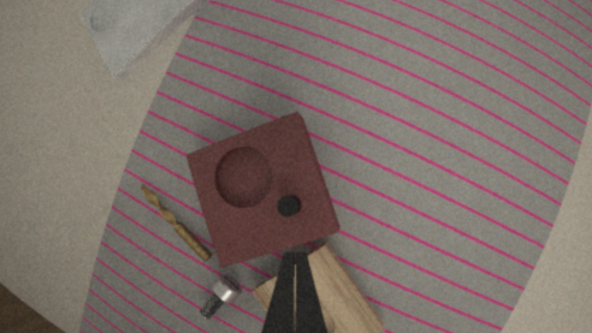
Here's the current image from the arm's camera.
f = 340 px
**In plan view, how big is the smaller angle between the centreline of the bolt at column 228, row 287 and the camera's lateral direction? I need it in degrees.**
50

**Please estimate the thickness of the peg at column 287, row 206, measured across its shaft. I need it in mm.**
12

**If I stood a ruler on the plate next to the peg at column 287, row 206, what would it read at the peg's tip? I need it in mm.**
13

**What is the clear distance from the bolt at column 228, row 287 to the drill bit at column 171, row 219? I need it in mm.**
14

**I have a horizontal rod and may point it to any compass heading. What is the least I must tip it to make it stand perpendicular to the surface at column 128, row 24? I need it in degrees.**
89

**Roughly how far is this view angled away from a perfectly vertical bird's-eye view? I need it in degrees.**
10

